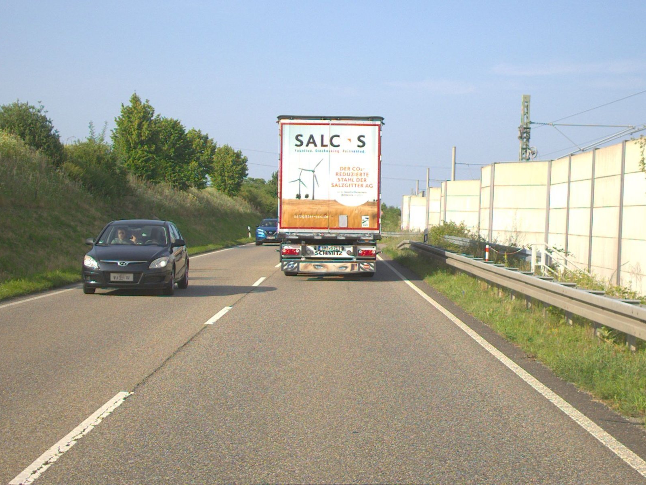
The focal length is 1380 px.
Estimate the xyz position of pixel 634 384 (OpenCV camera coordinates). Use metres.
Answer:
(2.61, 1.18, 11.58)

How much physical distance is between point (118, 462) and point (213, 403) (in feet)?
9.37

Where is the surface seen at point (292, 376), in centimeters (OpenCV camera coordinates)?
(-29, 128, 1334)

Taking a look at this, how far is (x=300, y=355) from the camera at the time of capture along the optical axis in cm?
1521

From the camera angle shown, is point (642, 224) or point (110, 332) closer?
point (110, 332)

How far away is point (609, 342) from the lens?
50.5ft

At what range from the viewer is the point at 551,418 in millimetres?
10660

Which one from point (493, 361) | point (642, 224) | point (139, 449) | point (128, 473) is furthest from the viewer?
point (642, 224)

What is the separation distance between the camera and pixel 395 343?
55.5 ft

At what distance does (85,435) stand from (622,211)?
3749 cm

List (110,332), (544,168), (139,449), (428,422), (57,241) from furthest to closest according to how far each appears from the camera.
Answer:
(544,168), (57,241), (110,332), (428,422), (139,449)

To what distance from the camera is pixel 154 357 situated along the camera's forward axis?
48.2ft

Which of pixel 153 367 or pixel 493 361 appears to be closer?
pixel 153 367

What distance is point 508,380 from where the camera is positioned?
13134 millimetres

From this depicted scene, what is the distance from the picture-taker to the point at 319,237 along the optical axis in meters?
33.2

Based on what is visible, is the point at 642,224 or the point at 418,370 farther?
the point at 642,224

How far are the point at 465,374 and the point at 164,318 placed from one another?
297 inches

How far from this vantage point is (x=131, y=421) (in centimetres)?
1018

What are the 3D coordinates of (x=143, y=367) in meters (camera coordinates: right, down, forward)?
(-1.78, 1.23, 13.77)

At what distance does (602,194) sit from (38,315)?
31.9 m

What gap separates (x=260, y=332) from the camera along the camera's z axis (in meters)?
18.3

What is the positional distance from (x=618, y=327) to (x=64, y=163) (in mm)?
52494

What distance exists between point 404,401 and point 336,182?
71.3 feet
